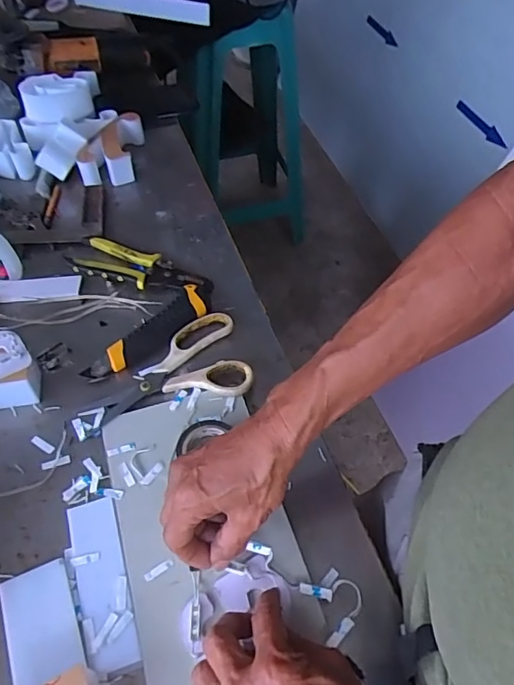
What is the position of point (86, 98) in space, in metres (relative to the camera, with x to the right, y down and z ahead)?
(-0.245, -0.351, 0.748)

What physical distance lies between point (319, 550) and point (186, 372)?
0.700 ft

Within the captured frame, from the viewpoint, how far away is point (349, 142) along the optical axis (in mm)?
1794

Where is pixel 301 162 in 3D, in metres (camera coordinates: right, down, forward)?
(0.156, -0.634, 1.829)

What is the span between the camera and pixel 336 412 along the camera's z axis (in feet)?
1.216

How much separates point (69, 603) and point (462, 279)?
38.0 cm

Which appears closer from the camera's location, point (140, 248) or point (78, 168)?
point (140, 248)

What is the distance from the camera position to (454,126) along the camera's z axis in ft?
5.118

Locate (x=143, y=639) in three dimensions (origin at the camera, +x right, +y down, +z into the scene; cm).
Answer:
(-8.6, 22.5, 39.3)

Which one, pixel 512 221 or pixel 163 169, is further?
pixel 163 169

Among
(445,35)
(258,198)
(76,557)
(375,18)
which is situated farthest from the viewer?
(258,198)

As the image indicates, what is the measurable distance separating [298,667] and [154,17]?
3.669 feet

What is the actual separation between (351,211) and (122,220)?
1316 millimetres

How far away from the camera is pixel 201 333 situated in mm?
565

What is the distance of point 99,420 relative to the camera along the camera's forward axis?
1.657 feet

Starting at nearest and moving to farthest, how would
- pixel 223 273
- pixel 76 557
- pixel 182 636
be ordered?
pixel 182 636
pixel 76 557
pixel 223 273

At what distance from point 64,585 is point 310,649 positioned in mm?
203

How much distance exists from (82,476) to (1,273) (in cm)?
27.9

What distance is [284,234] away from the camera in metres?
1.819

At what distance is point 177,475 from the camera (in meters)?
0.378

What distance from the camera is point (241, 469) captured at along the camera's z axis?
0.361 m

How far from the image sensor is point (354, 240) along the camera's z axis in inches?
70.19
